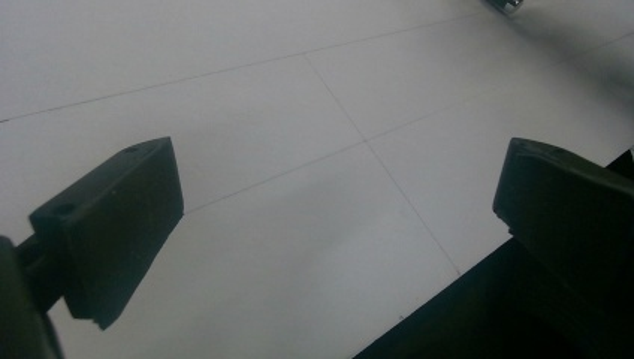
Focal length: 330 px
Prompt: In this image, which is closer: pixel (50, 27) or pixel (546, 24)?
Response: pixel (50, 27)

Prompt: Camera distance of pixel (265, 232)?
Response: 18.3 centimetres

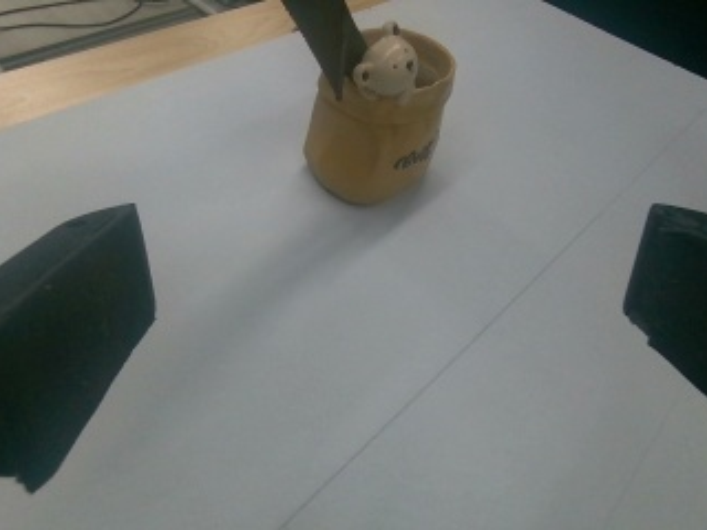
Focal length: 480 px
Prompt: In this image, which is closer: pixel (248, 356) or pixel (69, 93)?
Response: pixel (248, 356)

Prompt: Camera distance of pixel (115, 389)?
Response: 21.2 centimetres

